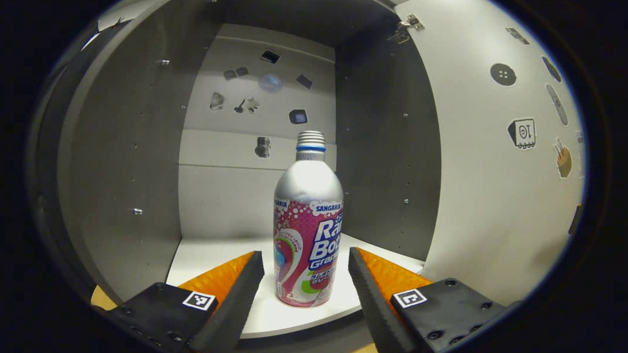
Euclidean the surface at x=345, y=252–the surface at x=355, y=198 (centimeters) = 13.1
camera-to-surface at x=323, y=149 distance (centimeters) = 16.7
distance from camera to the surface at x=379, y=294 (centimeters) = 8.0
